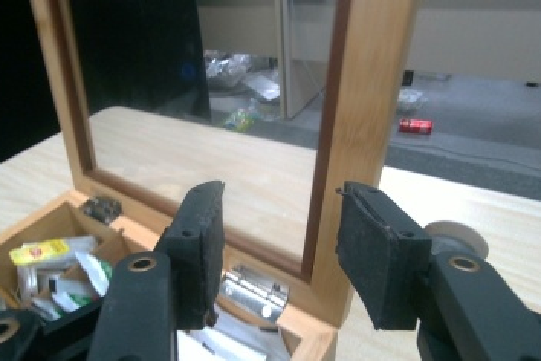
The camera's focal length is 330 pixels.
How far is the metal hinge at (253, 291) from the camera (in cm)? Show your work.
Real size ≈ 1.9 cm
Edge pixels: (245, 309), (262, 275)
Apparent size = √((262 - 245)² + (309 - 275)²) = 38 px
Distance from the camera = focal length × real size / apparent size = 330 × 1.9 / 38 = 16.5 cm
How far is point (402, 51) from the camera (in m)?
0.11
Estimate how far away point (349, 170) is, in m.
0.13
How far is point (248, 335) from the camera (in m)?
0.17
